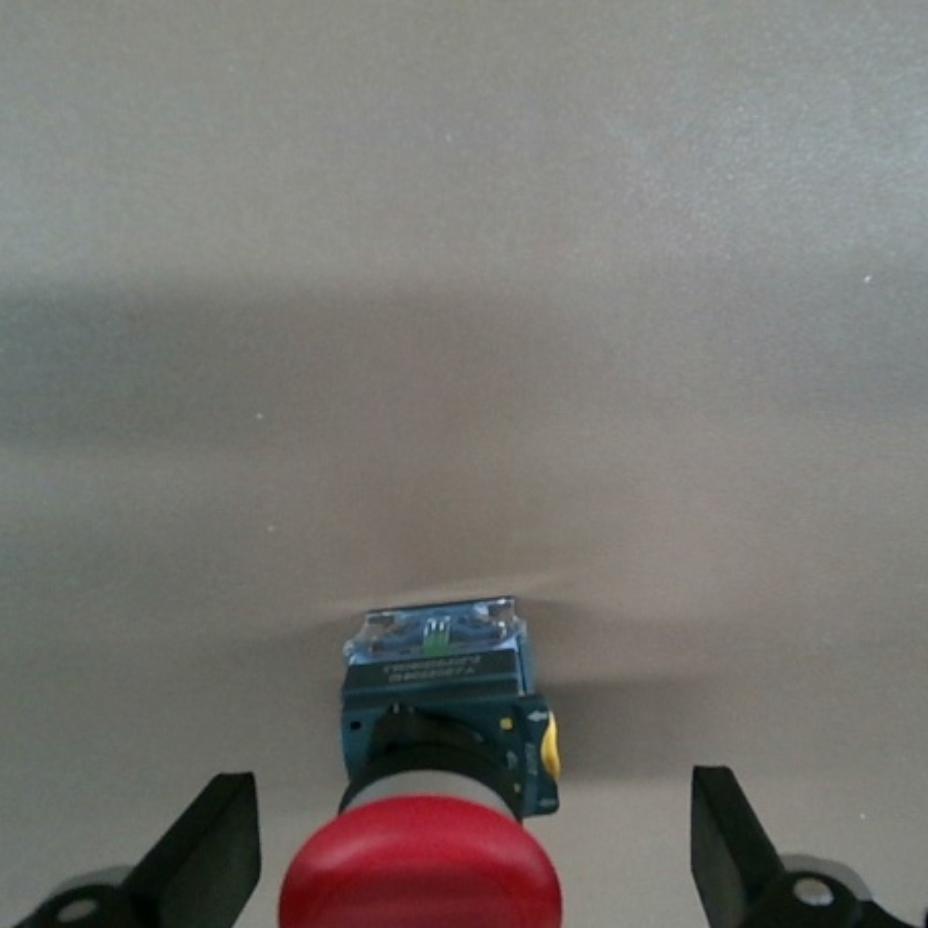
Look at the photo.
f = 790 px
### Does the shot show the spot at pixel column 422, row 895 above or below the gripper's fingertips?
below

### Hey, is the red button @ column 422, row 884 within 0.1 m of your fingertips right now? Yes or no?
yes

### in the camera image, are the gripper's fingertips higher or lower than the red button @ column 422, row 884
higher

